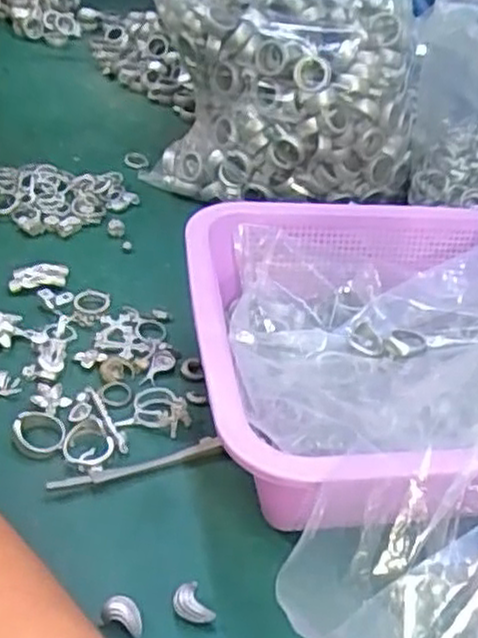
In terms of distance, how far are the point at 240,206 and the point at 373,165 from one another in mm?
161

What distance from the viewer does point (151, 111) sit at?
0.739 metres

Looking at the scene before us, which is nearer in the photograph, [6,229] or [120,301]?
[120,301]

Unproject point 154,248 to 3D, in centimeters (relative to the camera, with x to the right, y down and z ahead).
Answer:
(-6.3, -5.3, 56.0)

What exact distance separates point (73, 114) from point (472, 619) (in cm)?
62.7

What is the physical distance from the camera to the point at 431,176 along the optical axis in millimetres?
568

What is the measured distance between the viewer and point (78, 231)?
1.809 ft

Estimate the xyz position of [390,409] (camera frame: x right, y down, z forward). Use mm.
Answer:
(80, 47, 384)

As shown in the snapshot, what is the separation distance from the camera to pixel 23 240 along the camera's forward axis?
1.767 feet

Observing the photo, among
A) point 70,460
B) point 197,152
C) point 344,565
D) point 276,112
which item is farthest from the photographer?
point 197,152

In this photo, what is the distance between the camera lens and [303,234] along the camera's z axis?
46.2cm

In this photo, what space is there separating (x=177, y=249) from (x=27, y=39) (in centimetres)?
41.8

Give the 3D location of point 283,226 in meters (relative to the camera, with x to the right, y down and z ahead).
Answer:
(0.028, -0.058, 0.456)

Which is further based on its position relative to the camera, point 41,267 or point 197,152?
point 197,152

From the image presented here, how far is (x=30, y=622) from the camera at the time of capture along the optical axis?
9.70 inches

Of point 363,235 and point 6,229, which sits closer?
point 363,235

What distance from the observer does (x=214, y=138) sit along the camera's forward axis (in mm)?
587

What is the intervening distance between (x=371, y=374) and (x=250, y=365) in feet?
0.245

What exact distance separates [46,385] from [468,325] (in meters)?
0.248

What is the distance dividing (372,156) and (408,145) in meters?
0.049

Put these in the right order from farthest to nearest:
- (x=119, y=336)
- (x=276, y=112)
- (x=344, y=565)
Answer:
(x=276, y=112)
(x=119, y=336)
(x=344, y=565)

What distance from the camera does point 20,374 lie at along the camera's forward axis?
431 millimetres

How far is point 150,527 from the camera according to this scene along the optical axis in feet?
1.189
